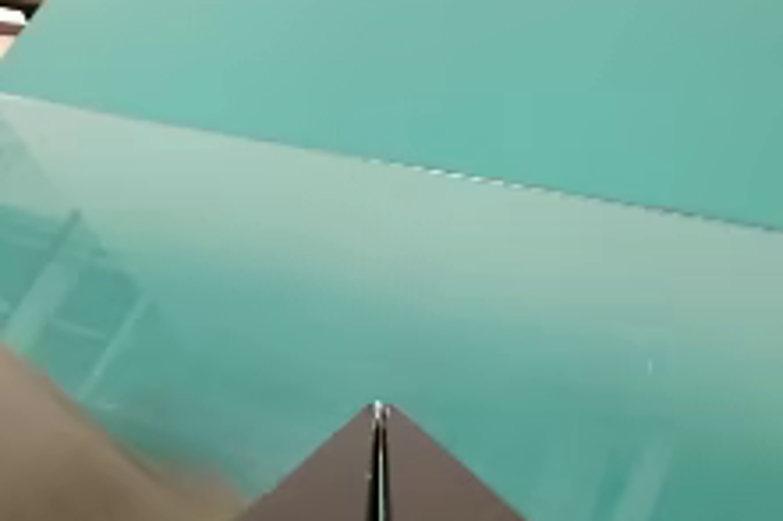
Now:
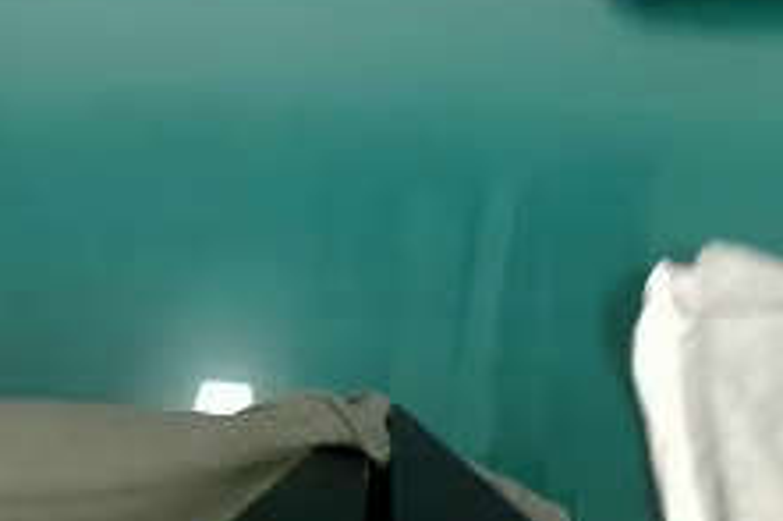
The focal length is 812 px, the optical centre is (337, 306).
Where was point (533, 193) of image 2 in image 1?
out of view
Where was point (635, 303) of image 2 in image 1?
out of view
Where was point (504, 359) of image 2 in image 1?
out of view
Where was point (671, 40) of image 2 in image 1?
out of view
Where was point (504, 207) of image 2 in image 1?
out of view
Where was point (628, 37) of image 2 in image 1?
out of view
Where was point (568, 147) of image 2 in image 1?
out of view
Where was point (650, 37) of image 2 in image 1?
out of view
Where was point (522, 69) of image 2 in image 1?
out of view
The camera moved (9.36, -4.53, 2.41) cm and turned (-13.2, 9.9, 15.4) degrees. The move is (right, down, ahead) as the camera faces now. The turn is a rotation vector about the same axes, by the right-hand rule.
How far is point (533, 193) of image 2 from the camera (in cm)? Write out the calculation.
Match in image 1: out of view, so can't triangulate
Depth: about 59.0 cm
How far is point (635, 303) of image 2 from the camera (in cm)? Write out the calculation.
Match in image 1: out of view, so can't triangulate
Depth: about 55.7 cm
